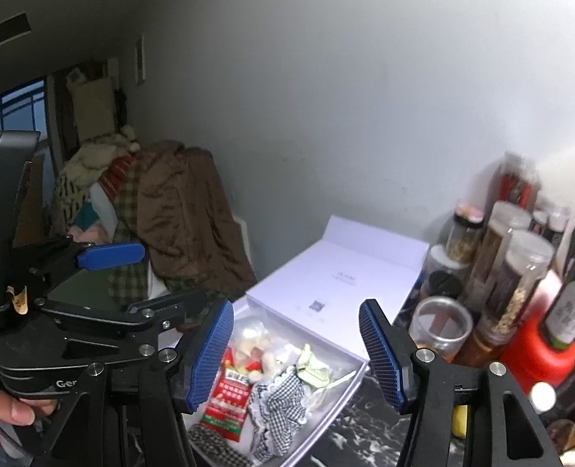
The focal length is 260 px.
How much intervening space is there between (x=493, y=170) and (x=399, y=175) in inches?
7.52

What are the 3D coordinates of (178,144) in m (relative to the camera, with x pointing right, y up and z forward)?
(-0.381, 0.309, 0.823)

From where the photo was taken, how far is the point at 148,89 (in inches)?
55.62

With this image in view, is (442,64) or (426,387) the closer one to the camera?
(426,387)

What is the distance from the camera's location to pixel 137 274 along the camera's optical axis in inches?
28.34

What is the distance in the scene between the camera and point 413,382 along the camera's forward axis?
0.222 ft

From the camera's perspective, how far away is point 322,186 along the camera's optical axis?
636mm

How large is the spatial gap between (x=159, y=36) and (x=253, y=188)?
48.48 inches

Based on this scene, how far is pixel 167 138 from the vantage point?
4.423 ft

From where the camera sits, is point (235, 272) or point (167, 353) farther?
point (235, 272)

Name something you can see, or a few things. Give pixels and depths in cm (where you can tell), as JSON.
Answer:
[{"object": "box", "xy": [344, 390]}, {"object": "cloth", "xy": [278, 407], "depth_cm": 23.7}, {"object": "red container", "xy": [536, 364]}]

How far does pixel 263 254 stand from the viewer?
959 millimetres

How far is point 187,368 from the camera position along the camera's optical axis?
7.3cm

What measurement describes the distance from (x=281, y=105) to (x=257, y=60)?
175 mm

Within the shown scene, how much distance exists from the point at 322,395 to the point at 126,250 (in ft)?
0.901

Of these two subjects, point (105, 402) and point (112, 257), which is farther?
point (112, 257)

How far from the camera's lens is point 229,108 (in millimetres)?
807

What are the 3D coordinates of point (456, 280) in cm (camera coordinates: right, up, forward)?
(26.3, -7.4, 34.4)
